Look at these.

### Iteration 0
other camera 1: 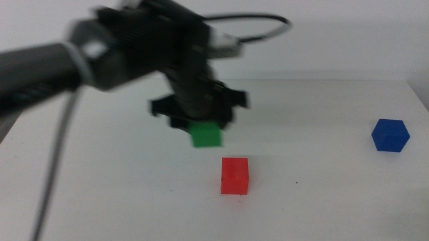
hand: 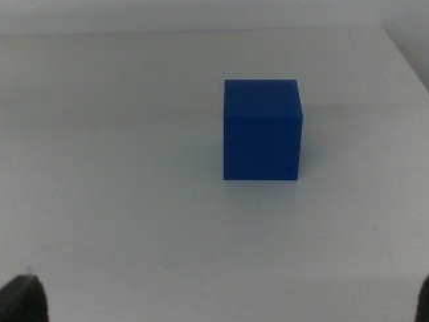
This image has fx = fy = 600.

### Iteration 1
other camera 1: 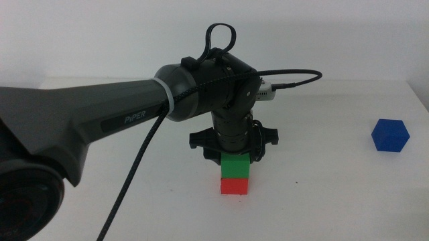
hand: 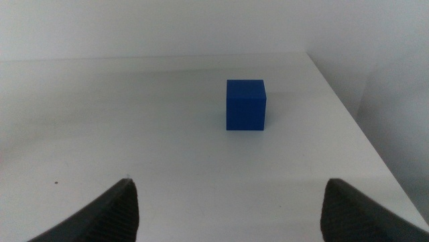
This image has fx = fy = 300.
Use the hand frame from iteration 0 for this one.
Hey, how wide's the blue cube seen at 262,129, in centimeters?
4.8

